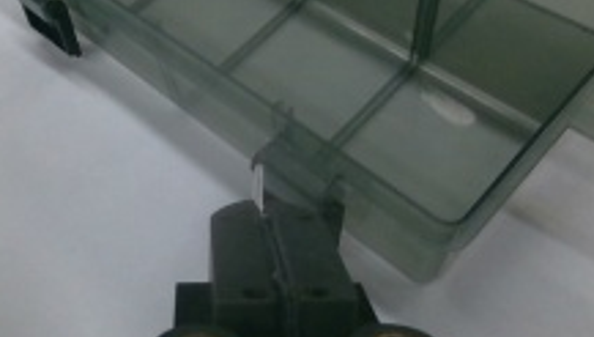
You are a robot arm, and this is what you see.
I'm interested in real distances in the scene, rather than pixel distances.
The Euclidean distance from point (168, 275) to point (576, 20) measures 15.3 cm.
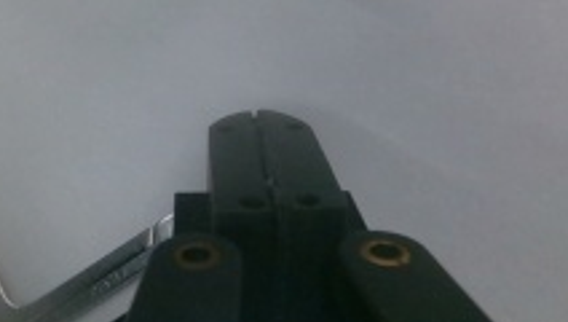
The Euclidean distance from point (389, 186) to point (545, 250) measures 2.8 cm.
